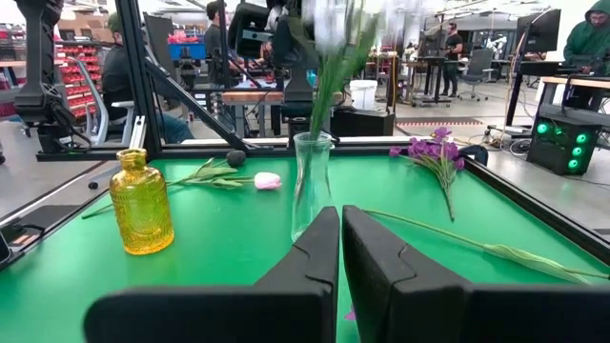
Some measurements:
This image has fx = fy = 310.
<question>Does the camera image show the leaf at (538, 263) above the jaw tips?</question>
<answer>no</answer>
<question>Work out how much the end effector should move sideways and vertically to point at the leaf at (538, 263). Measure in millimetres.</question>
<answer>right by 263 millimetres / down by 172 millimetres</answer>
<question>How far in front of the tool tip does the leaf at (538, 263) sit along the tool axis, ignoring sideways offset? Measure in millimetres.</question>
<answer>199 millimetres</answer>
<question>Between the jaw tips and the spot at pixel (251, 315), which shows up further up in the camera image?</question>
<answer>the jaw tips</answer>
